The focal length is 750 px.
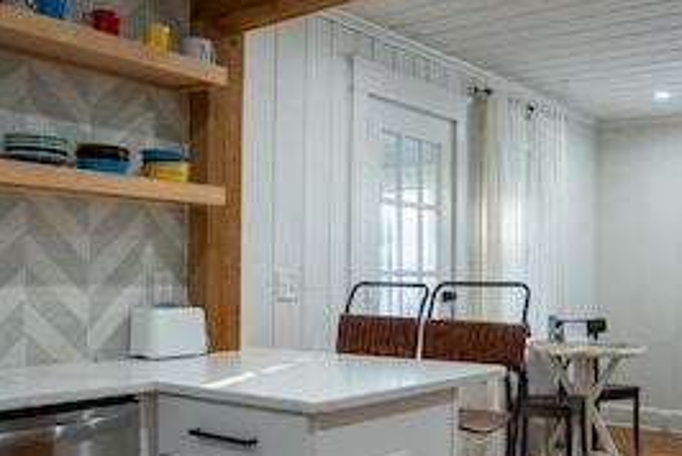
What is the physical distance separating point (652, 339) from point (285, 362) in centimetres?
422

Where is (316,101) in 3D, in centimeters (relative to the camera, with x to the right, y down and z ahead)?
(-9, -60, 374)

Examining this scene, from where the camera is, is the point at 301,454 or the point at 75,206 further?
the point at 75,206

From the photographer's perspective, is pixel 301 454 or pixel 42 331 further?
pixel 42 331

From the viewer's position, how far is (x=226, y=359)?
2.79 meters

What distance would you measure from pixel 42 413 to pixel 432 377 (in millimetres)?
1037

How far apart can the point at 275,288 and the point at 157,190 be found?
2.87 feet

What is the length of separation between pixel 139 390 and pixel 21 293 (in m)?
0.70

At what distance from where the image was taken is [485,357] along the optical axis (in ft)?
8.72

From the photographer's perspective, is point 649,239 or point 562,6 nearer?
point 562,6

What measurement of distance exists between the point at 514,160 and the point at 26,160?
324 cm

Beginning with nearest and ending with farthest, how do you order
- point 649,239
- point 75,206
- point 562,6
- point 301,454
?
point 301,454
point 75,206
point 562,6
point 649,239

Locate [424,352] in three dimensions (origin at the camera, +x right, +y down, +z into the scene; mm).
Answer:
(331, 484, 2858)

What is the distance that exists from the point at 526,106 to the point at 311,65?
6.78ft

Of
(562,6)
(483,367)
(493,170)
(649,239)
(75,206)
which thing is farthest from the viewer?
(649,239)

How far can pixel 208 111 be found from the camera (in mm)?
3136

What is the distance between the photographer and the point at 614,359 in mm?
4590

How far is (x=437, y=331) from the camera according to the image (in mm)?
2846

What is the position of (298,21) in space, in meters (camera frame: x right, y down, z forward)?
(-0.17, -0.96, 3.67)

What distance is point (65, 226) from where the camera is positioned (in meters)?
2.79

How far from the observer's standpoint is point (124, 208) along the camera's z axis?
2955 mm

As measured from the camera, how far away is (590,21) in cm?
379

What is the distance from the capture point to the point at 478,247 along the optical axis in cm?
470
